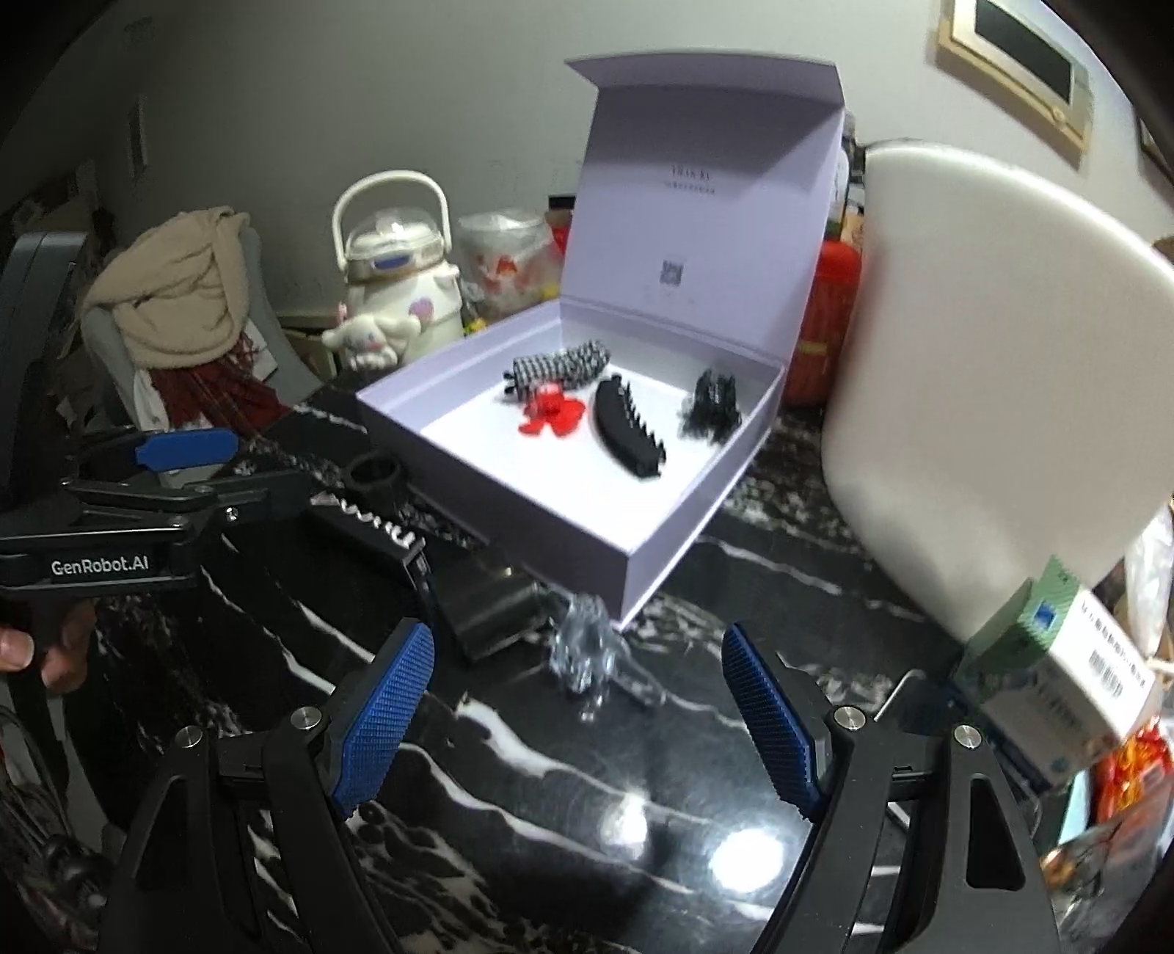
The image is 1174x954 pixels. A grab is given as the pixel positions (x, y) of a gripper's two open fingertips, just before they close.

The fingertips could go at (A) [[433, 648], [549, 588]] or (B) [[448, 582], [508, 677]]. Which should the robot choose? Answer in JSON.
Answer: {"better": "B", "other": "blocked"}

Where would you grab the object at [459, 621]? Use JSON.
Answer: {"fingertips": [[425, 586], [506, 692]]}

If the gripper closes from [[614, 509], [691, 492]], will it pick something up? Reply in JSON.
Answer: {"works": false, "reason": "misses"}

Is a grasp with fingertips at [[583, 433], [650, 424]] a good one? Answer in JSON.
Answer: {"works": true}

